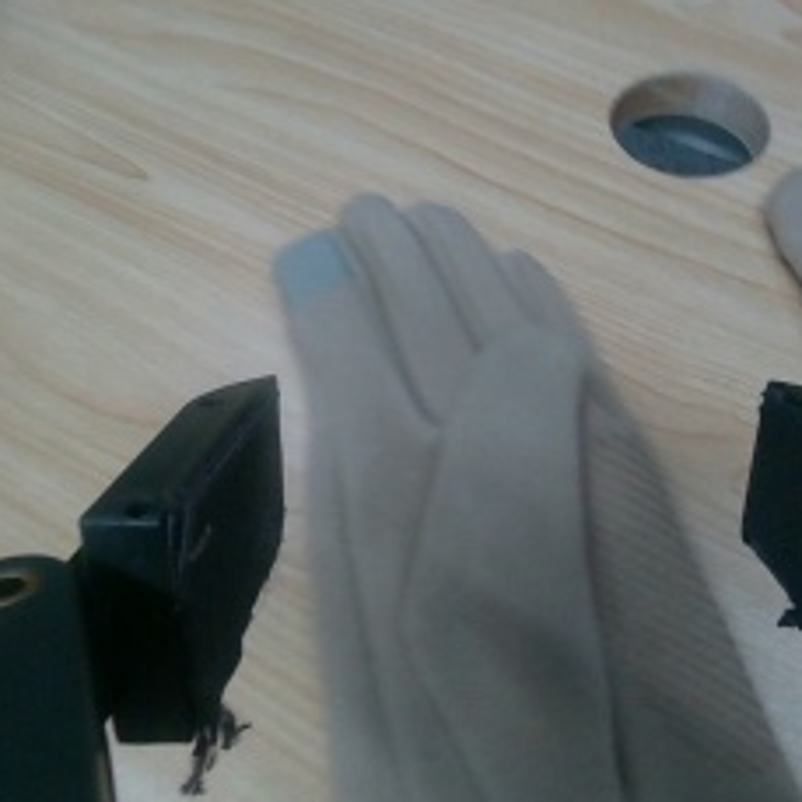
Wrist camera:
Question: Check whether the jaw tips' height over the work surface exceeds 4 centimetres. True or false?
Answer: true

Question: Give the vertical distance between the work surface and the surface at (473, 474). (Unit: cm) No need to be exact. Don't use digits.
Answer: two centimetres

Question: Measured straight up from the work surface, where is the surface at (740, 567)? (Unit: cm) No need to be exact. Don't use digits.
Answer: zero centimetres

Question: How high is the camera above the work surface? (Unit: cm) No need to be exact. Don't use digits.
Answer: seventeen centimetres

